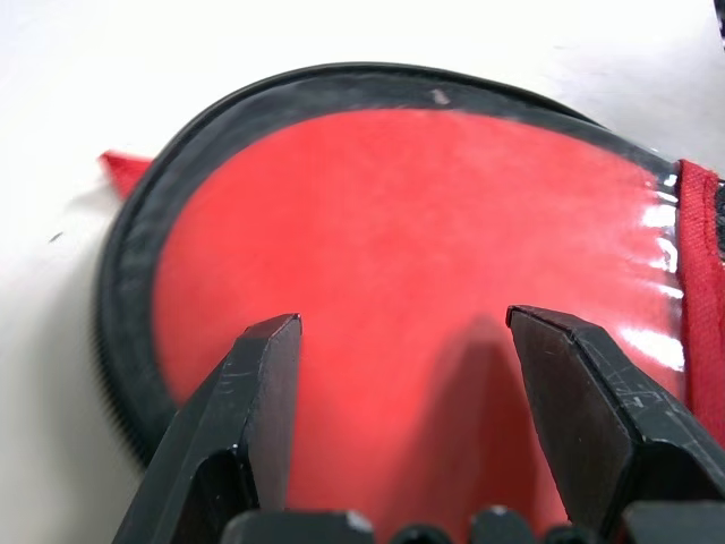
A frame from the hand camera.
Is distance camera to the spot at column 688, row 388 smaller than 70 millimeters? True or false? false
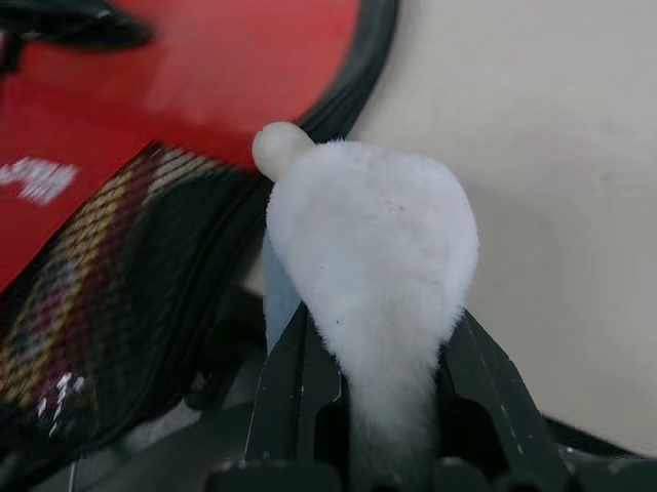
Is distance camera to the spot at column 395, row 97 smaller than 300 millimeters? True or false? true
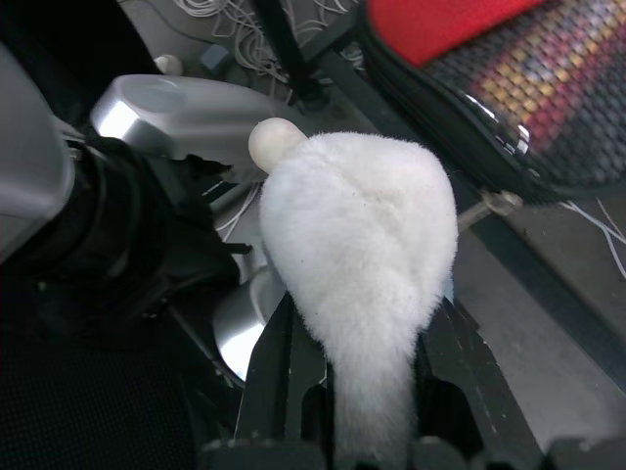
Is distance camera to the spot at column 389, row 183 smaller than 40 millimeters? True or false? false
